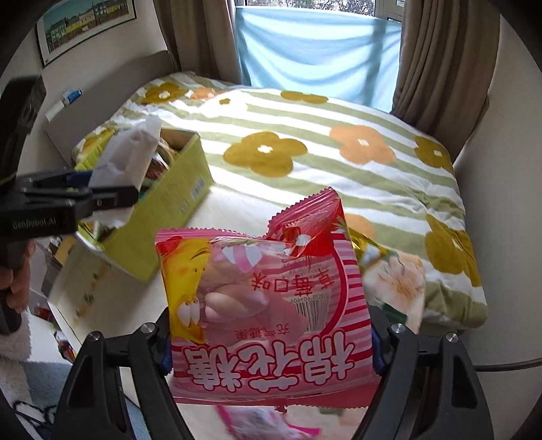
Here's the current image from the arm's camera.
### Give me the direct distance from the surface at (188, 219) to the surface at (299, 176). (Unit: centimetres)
~36.8 cm

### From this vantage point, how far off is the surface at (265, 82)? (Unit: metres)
~1.062 m

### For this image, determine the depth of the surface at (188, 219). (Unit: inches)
~12.5 in

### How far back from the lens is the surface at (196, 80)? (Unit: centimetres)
~95.3 cm

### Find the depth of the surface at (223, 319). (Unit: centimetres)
~7.3 cm

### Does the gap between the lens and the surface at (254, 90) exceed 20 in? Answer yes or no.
yes

